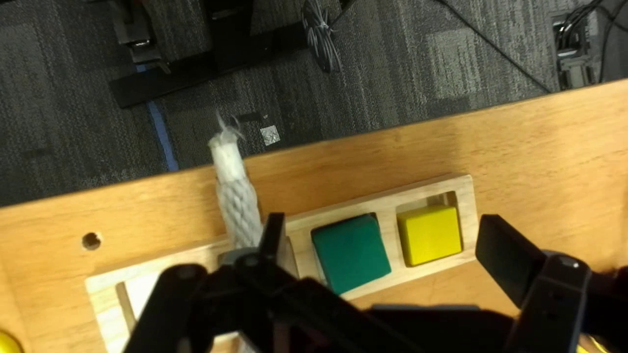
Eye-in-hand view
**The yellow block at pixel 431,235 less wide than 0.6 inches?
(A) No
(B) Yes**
A

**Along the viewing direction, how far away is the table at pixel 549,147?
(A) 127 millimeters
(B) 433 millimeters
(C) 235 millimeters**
C

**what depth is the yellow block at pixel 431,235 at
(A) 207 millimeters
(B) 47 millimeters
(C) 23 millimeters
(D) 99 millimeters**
A

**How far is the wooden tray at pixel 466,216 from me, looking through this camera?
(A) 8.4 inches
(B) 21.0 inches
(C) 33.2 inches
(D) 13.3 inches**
A

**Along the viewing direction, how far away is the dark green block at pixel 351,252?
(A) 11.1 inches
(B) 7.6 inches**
B

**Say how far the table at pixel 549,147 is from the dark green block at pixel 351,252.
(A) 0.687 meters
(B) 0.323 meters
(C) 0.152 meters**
C

